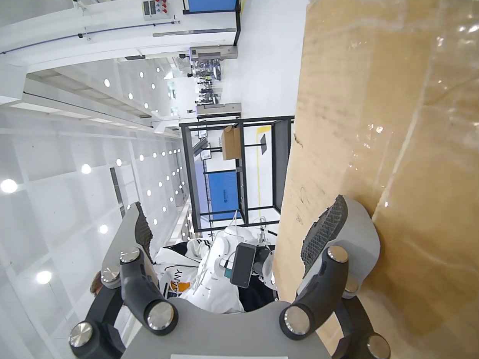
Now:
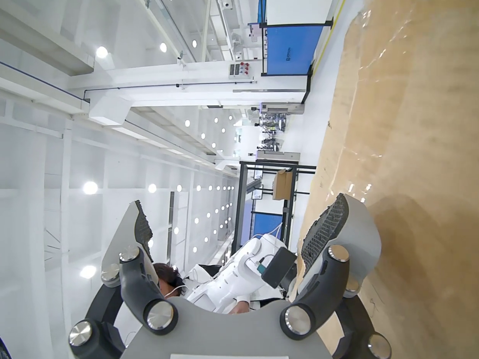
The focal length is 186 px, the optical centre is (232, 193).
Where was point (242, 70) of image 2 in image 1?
[160, 8]
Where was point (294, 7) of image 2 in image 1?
out of view
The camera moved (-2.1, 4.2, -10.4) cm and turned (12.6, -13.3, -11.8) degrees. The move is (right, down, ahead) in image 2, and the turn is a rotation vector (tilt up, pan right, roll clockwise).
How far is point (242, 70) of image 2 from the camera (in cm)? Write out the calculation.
Match in image 1: (160, 8)
Lens distortion: too large to triangulate
Estimated depth ≈ 357.4 cm
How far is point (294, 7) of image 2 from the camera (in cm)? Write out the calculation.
Match in image 1: out of view, so can't triangulate
Estimated depth ≈ 236.2 cm
